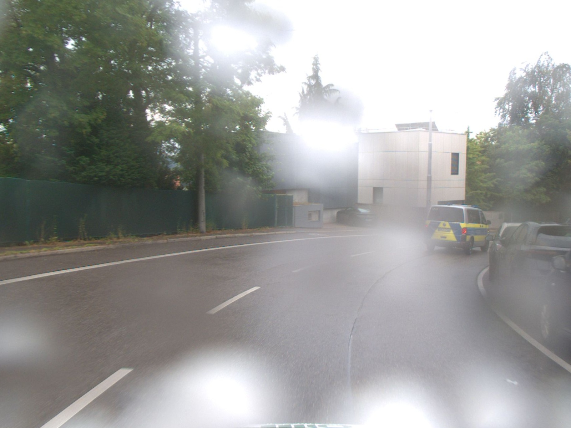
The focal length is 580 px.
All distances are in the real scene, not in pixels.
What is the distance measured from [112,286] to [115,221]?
405 inches

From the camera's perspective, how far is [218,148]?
23221 millimetres

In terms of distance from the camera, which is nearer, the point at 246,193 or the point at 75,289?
the point at 75,289

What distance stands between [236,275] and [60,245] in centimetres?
685

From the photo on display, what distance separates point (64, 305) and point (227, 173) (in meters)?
19.2

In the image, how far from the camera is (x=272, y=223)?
31.1 metres

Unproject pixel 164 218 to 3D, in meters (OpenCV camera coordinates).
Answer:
(-4.91, 0.19, 23.30)

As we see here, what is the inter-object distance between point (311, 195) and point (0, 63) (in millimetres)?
26136

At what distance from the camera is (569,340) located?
23.4ft

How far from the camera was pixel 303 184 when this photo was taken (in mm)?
39735

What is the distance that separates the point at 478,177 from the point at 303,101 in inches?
774

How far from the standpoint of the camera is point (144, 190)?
71.6 ft

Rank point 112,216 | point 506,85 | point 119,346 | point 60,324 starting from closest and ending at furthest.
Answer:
1. point 119,346
2. point 60,324
3. point 112,216
4. point 506,85

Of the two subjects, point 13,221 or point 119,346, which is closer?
point 119,346

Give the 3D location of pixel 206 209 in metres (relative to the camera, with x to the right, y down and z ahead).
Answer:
(-3.50, -0.20, 25.34)

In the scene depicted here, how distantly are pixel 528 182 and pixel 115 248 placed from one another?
45338 millimetres

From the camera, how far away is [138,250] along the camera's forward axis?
1719 cm

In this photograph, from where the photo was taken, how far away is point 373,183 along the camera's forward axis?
49964 mm

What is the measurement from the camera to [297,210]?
3309 centimetres

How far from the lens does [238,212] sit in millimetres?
28304

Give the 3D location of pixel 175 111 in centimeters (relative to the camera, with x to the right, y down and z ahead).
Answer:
(-387, -342, 2014)

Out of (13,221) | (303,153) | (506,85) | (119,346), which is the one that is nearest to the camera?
(119,346)

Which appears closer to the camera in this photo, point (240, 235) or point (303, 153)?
point (240, 235)
